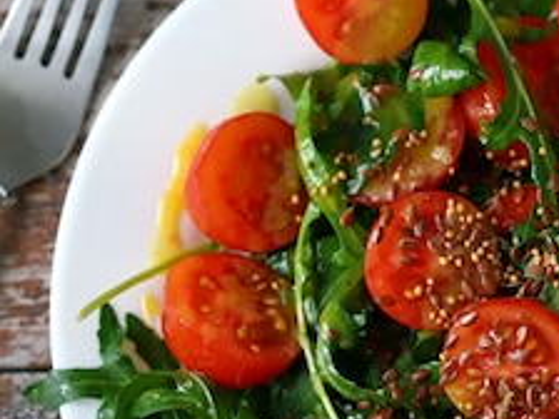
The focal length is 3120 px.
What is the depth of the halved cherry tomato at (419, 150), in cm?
89.1
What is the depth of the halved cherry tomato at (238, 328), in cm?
88.3
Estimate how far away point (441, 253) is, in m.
0.873
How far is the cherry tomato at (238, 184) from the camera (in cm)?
89.1
